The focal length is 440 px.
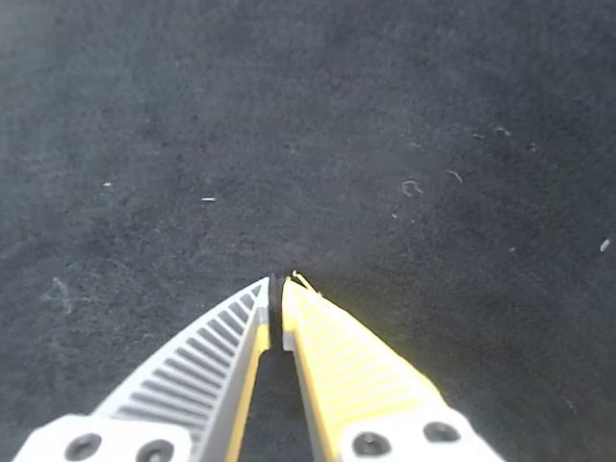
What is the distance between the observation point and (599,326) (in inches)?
5.30

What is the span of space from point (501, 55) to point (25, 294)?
0.149 meters

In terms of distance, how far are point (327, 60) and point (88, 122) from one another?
6.6cm

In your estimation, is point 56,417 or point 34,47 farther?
point 56,417

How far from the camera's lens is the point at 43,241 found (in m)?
0.126

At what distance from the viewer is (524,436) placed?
0.468 ft

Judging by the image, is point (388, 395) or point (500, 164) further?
point (500, 164)

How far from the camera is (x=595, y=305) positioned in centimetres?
13.3

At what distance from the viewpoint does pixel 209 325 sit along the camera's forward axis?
0.344 feet

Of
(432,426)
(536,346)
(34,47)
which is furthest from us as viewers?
(536,346)

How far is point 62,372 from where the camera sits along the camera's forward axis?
134 millimetres

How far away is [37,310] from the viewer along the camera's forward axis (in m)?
0.130

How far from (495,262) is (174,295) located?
0.311ft

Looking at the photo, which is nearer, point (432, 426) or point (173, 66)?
point (432, 426)

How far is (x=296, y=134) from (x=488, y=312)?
78 mm

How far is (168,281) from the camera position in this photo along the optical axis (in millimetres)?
129

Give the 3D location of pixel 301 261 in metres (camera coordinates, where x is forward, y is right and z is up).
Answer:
(0.127, 0.001, -0.010)

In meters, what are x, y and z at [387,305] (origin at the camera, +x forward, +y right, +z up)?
(0.131, 0.027, -0.024)

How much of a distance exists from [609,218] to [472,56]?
63 millimetres

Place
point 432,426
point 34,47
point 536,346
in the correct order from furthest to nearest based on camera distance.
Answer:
point 536,346 > point 34,47 > point 432,426

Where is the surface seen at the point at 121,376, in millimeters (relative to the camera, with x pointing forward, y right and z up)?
(135, -54, -46)

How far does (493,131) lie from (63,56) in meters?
0.117

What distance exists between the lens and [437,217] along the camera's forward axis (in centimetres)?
12.5
